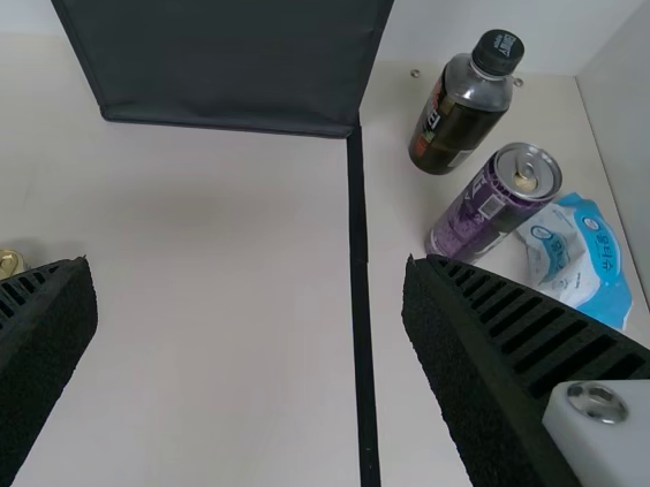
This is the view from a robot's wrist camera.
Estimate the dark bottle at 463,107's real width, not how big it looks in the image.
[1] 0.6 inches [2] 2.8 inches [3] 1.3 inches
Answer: 2
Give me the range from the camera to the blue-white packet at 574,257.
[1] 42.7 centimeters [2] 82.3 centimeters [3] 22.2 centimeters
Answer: 1
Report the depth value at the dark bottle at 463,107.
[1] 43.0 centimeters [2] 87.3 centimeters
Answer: 1
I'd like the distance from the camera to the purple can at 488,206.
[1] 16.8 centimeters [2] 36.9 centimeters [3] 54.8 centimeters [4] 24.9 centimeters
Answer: 2
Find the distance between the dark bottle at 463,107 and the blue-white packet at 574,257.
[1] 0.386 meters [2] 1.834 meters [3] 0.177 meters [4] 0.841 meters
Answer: 3
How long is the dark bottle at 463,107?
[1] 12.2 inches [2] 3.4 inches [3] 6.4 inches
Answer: 3
